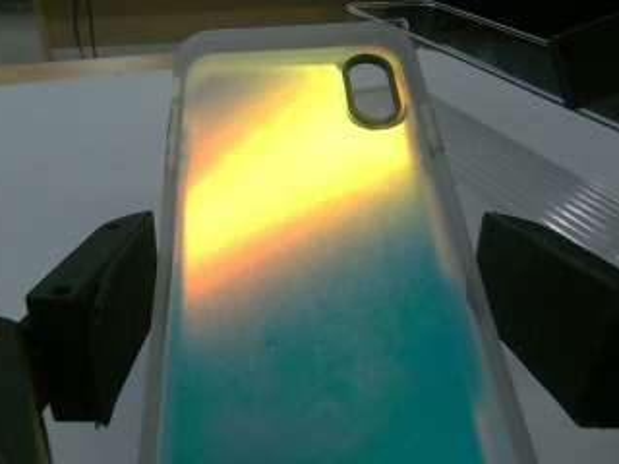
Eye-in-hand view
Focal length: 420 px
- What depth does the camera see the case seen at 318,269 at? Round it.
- The depth is 8 cm.
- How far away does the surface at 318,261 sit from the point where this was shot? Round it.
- Around 9 cm.
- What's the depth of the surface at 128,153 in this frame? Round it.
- About 26 cm from the camera.
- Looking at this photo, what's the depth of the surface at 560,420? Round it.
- It's roughly 17 cm from the lens.
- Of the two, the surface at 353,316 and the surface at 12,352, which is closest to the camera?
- The surface at 12,352 is closer.
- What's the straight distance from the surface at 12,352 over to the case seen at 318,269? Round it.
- That's roughly 5 cm.
